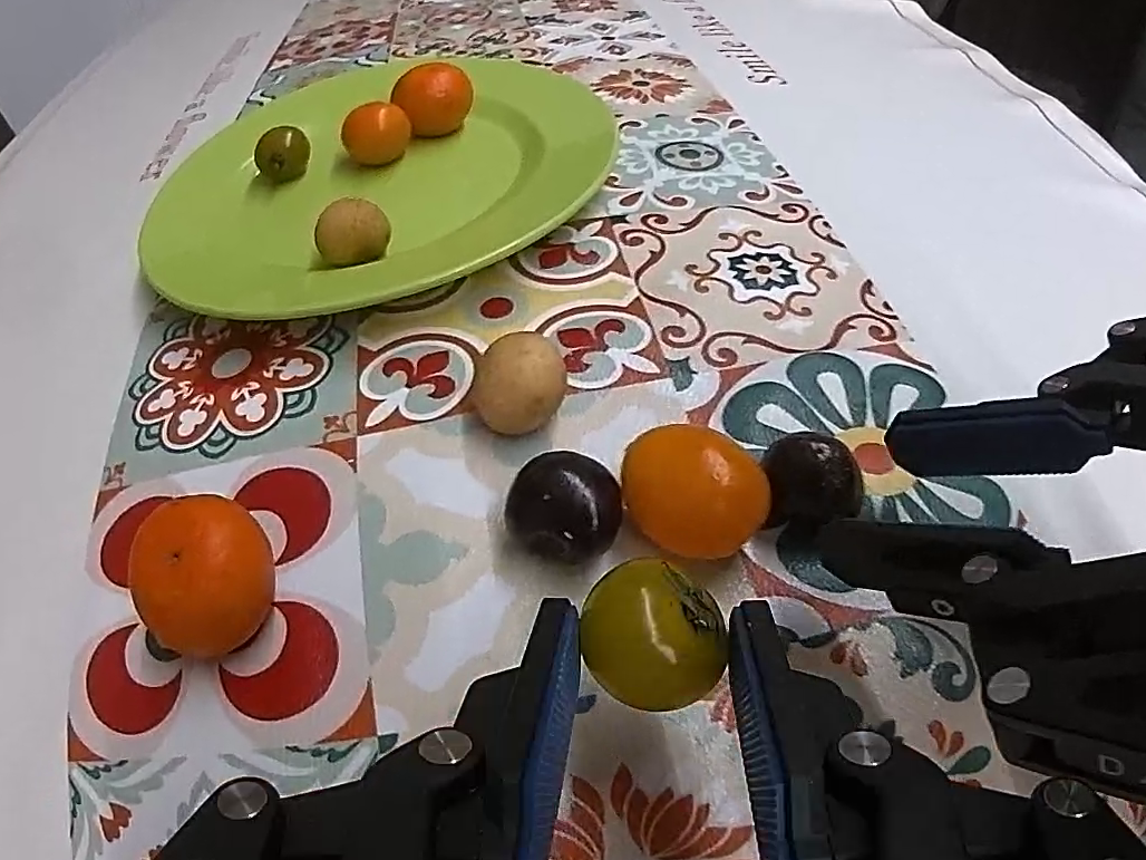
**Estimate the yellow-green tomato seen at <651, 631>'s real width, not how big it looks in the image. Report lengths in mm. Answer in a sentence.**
The breadth of the yellow-green tomato seen at <651, 631> is about 28 millimeters.

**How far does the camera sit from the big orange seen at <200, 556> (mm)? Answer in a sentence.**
Along the camera's viewing axis, the big orange seen at <200, 556> is 133 millimeters out.

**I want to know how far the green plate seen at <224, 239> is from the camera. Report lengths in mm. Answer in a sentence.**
The estimated depth of the green plate seen at <224, 239> from the camera is 243 millimeters.

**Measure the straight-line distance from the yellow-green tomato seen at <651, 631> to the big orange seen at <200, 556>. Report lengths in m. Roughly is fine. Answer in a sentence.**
The segment joining the yellow-green tomato seen at <651, 631> and the big orange seen at <200, 556> has a length of 0.11 meters.

